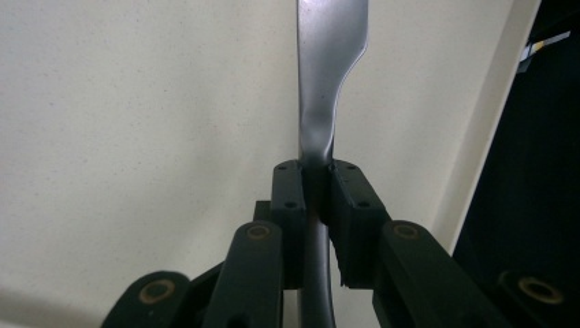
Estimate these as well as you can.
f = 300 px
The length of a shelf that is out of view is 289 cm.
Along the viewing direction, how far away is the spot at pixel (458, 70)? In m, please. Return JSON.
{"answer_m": 0.194}
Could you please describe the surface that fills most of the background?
It is a smooth, cream-coloured surface with fine specks and a raised edge, like a tray or bin.
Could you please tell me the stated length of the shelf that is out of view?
289 cm
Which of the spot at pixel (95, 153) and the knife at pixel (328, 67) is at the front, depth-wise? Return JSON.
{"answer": "knife at pixel (328, 67)"}
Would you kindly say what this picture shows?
A black gripper holds a silver table knife between its fingers over a speckled, cream-coloured surface with a raised edge, with a dark area to the right.
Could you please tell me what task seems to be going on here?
A gripper seems to be grasping a metal table knife, perhaps to pick it up or put it down.
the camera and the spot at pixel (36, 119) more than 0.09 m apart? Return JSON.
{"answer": true}
